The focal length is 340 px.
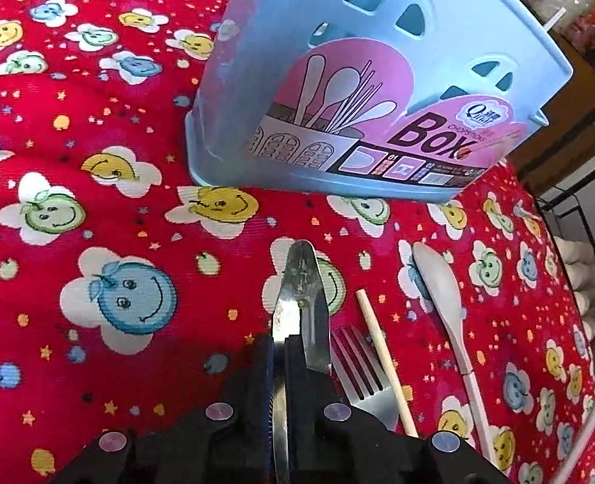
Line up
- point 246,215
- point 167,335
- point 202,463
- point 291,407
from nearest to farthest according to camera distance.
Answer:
point 202,463, point 291,407, point 167,335, point 246,215

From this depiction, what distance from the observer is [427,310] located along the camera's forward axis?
0.173 m

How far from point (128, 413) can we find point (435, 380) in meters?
0.139

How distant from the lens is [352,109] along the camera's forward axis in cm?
12.5

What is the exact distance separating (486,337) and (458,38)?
0.172m

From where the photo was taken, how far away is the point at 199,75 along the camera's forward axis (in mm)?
193

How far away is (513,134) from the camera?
165 millimetres

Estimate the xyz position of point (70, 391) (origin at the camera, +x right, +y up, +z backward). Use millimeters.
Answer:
(-72, -47, -85)

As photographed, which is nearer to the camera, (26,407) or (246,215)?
(26,407)

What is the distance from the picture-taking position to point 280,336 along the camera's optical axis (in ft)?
0.395

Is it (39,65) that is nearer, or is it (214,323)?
(214,323)

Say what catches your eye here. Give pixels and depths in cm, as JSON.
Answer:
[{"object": "wooden chopstick", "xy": [384, 351], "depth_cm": 14.3}, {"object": "metal utensil", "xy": [301, 295], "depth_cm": 13.2}, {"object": "blue utensil box", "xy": [361, 94], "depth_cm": 11.8}, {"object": "metal fork", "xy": [364, 382], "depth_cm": 13.5}, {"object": "white plastic spoon", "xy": [448, 301], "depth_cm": 17.3}, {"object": "red smiley-face tablecloth", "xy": [27, 273], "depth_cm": 9.1}]

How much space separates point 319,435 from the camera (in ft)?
0.237

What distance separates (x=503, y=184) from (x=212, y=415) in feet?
1.183

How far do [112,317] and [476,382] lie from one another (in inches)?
7.07

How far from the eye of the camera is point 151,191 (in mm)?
139

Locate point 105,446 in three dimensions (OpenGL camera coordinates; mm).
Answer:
(-43, -46, -59)

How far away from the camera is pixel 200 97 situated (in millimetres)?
155
